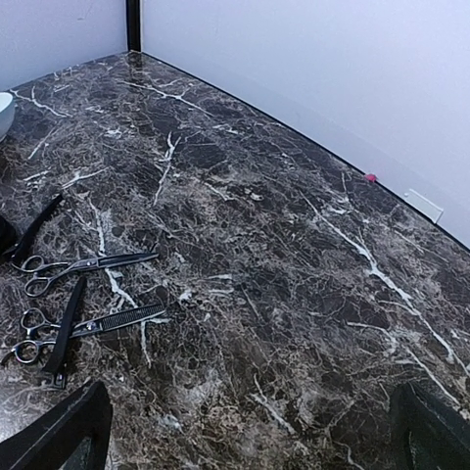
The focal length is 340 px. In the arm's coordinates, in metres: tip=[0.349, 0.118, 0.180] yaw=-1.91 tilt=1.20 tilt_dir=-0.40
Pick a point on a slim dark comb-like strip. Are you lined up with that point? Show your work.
Slim dark comb-like strip: at (122, 318)
Going straight down, the gripper lands at: (221, 456)
Error right in the image ~ -0.094 m
Error up in the image ~ 0.114 m
Image right, in the arm's axes = (cos(yaw), sin(yaw)) = (cos(-1.91), sin(-1.91)) = (-0.333, -0.943)
Image up, in the arm's axes = (-sin(yaw), cos(yaw)) = (0.943, -0.333)
Move = error right * image right + error up * image up = -0.094 * (-0.333, -0.943) + 0.114 * (0.943, -0.333) = (0.139, 0.051) m
Target = tip + move = (0.349, 0.118) + (0.139, 0.051) = (0.488, 0.169) m
Length of the move = sqrt(0.139**2 + 0.051**2) = 0.148 m
Lined up (within 0.02 m)? 0.148 >= 0.02, so no
